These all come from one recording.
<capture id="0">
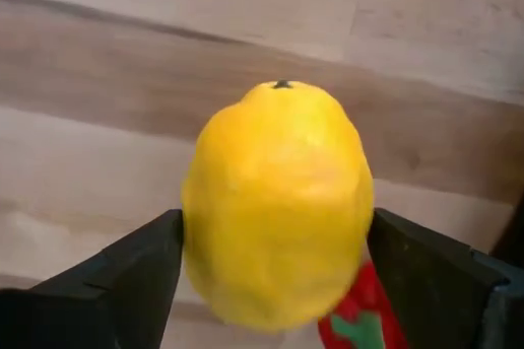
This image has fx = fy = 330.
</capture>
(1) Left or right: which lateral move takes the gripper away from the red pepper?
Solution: left
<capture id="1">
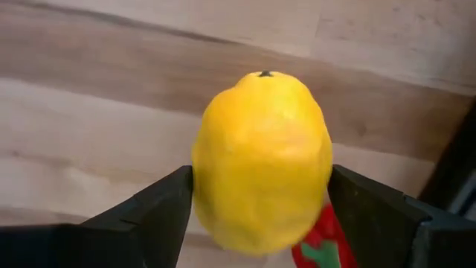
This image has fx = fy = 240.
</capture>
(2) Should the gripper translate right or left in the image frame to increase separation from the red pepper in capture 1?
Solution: left
